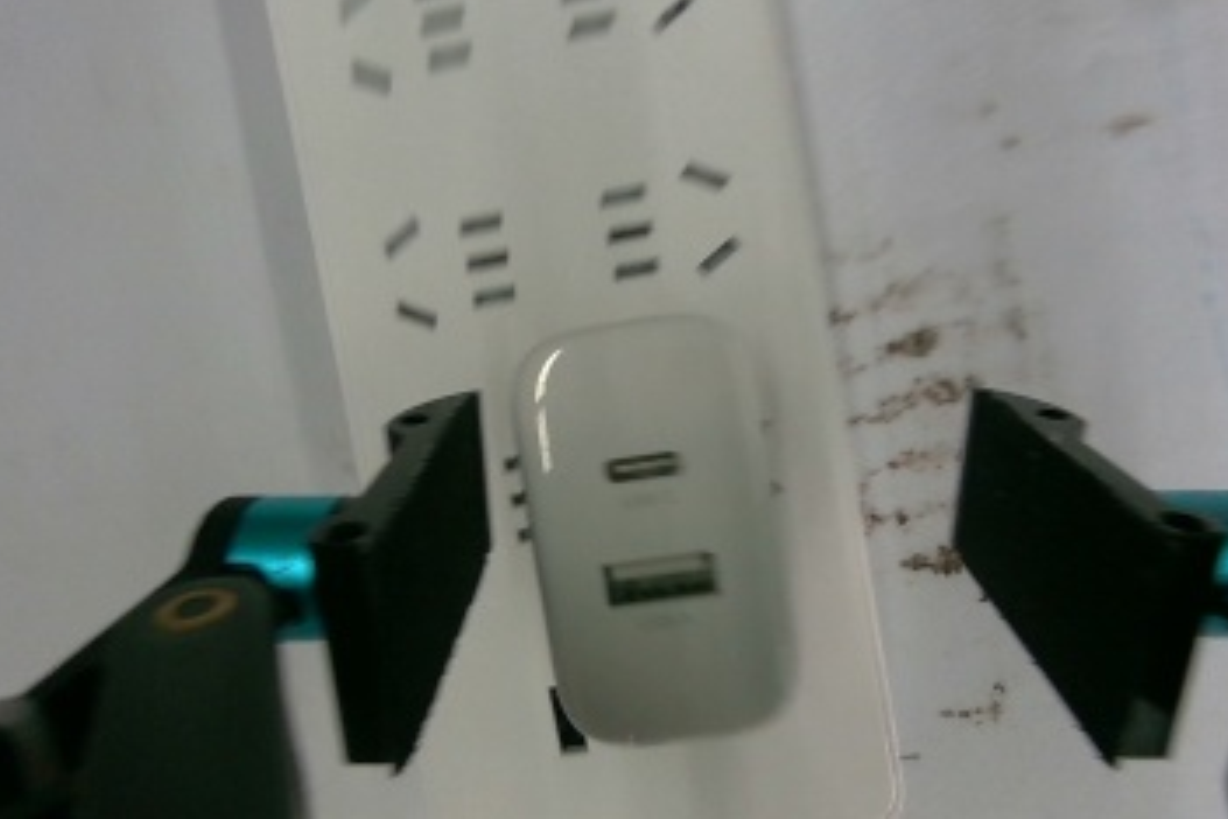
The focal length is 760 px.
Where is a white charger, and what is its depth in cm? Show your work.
Position in the image: (655, 519)
Edge pixels: (619, 322), (688, 736)
Apparent size = sqrt((688 - 619)**2 + (736 - 322)**2) = 420 px
Actual size ~ 6.7 cm
Depth = focal length * actual size / apparent size = 760 * 6.7 / 420 = 12.1 cm
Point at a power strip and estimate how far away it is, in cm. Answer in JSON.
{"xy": [428, 173], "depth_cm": 13.2}
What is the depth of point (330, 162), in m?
0.134
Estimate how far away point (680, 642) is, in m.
0.119
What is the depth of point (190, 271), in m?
0.165
